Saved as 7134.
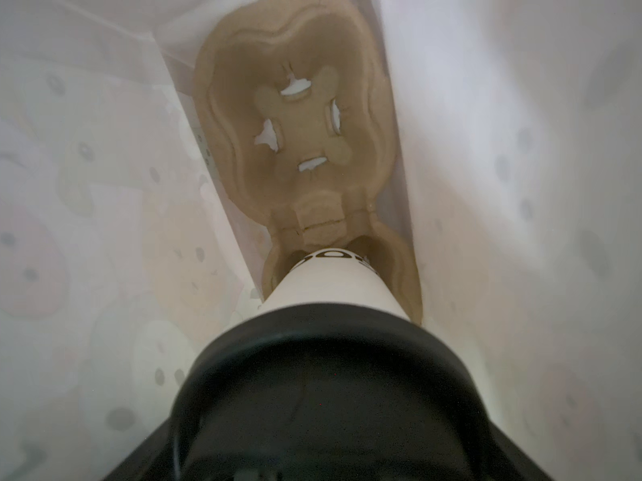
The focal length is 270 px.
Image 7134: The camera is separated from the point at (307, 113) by 15.5 centimeters.
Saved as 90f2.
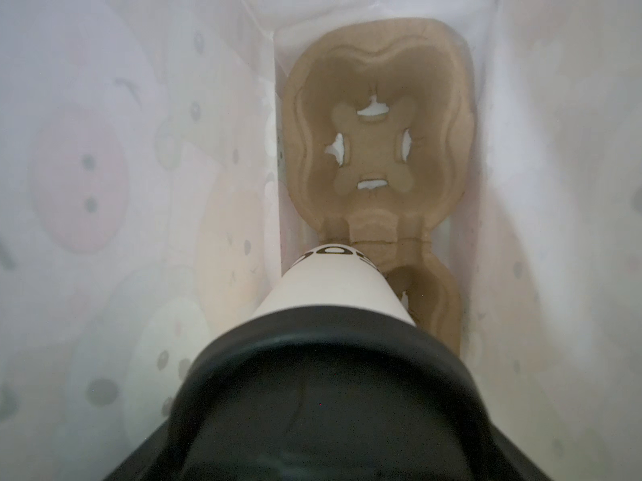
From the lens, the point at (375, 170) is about 17.7 centimeters away.
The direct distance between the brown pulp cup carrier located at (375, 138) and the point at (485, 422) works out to 15.2 centimeters.
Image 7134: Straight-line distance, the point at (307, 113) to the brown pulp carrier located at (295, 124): 0.9 centimeters.
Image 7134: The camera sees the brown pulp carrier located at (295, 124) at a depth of 15.9 centimeters.
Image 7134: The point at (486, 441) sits 6.2 centimeters from the camera.
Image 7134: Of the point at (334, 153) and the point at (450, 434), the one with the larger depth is the point at (334, 153).
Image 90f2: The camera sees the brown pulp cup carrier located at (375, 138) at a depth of 17.4 centimeters.
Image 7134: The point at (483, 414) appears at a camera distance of 6.3 centimeters.
